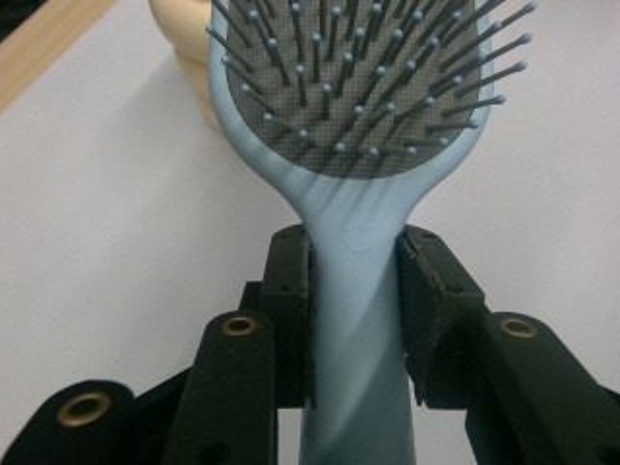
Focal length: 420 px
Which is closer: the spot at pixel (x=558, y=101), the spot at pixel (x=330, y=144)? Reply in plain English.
That's the spot at pixel (x=330, y=144).
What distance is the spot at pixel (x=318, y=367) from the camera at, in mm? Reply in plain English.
Roughly 87 mm from the viewpoint.
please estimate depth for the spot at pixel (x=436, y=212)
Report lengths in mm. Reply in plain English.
246 mm or so.
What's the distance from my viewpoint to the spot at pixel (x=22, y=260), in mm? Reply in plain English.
264 mm.
